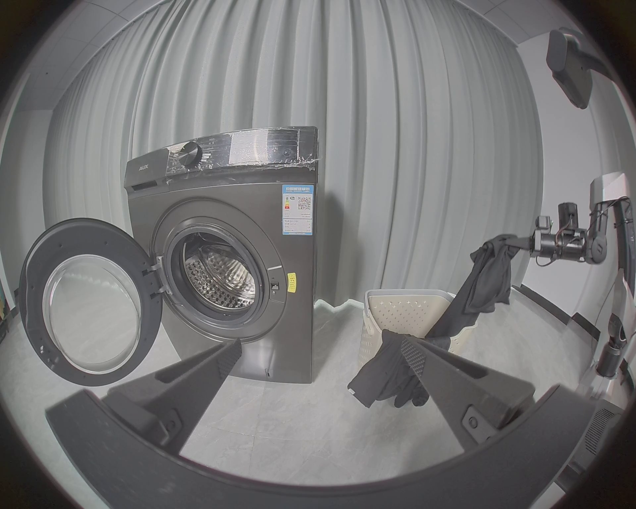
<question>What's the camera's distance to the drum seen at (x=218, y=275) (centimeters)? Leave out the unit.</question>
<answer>64.6</answer>
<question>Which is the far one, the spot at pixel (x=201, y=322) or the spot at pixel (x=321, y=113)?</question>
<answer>spot at pixel (x=321, y=113)</answer>
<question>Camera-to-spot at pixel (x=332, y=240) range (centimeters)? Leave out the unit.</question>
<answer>96.7</answer>
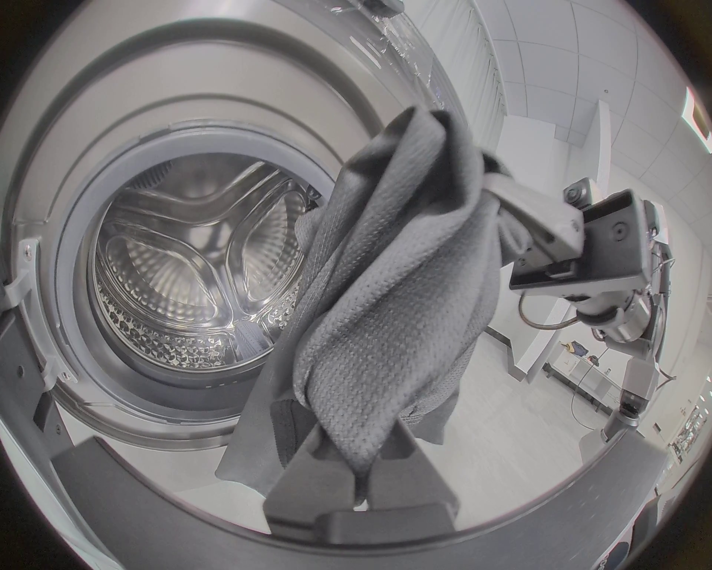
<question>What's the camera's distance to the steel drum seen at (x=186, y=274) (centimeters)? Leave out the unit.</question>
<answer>33.3</answer>
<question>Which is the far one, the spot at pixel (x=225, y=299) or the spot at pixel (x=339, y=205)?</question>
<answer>spot at pixel (x=225, y=299)</answer>
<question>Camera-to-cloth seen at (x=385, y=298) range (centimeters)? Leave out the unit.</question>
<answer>5.6</answer>
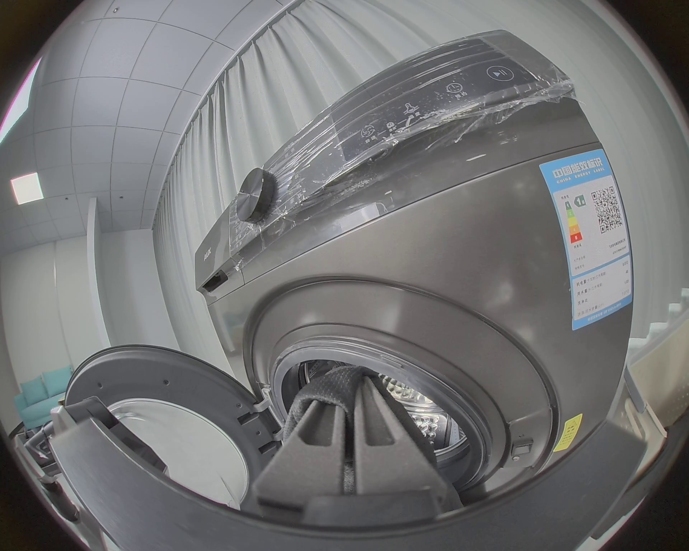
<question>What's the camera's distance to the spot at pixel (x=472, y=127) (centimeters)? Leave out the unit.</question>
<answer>8.2</answer>
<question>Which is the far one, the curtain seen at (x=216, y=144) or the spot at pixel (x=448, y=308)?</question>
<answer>curtain seen at (x=216, y=144)</answer>
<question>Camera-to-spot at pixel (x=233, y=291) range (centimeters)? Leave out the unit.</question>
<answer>25.7</answer>
